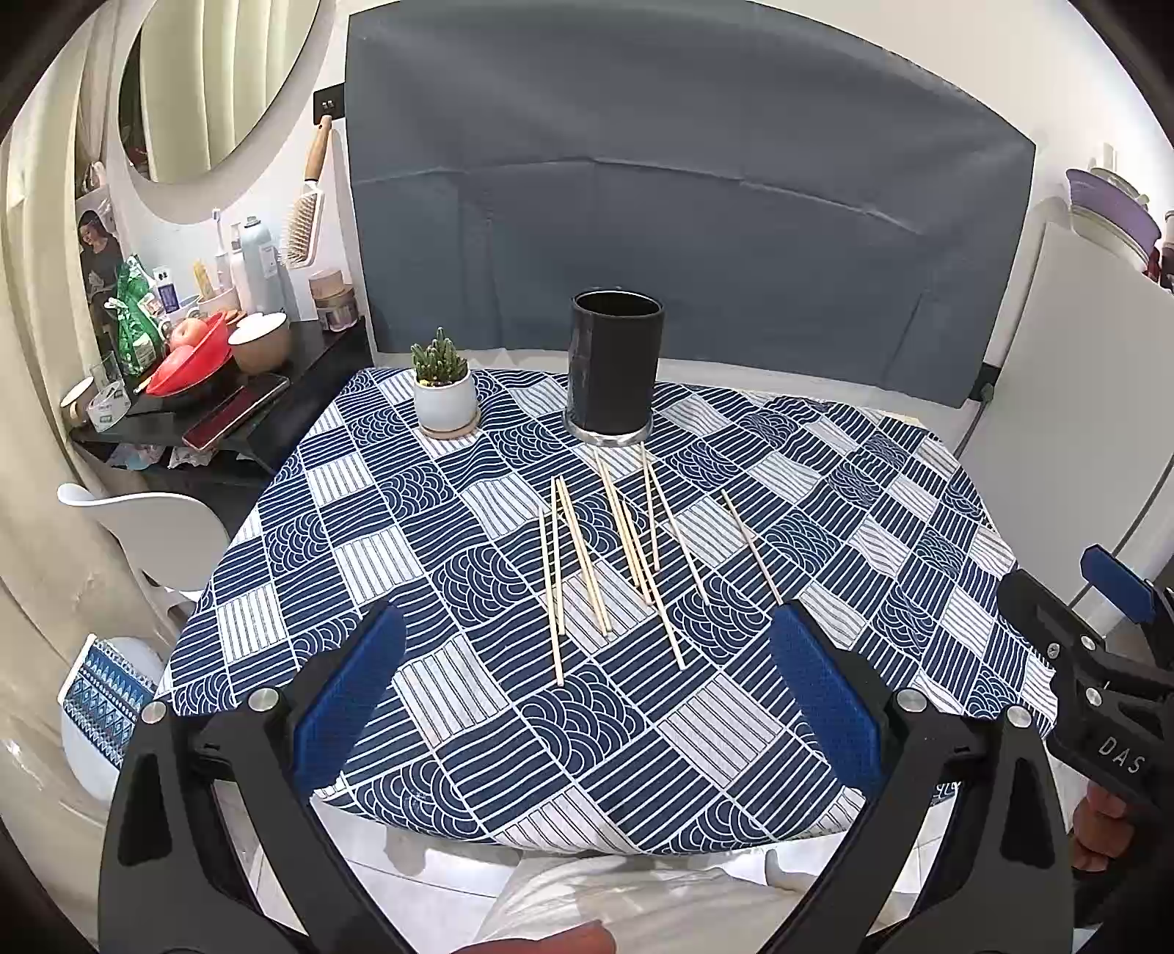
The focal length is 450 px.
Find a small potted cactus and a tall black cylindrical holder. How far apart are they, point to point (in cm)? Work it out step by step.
Small potted cactus: at (446, 395), depth: about 50.2 cm
Tall black cylindrical holder: at (617, 329), depth: about 45.2 cm
Gap across the image: about 20.3 cm
Depth gap = 50.2 - 45.2 = 5.0 cm
Straight-line distance = sqrt(gap across the image^2 + depth gap^2) = sqrt(20.3^2 + 5.0^2) = 20.9 cm
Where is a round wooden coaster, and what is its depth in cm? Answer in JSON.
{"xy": [438, 435], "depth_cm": 53.8}
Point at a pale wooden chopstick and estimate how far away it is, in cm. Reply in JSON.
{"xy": [743, 528], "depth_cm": 44.8}
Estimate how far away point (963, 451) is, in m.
0.758
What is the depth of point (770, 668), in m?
0.332
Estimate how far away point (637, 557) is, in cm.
41.9
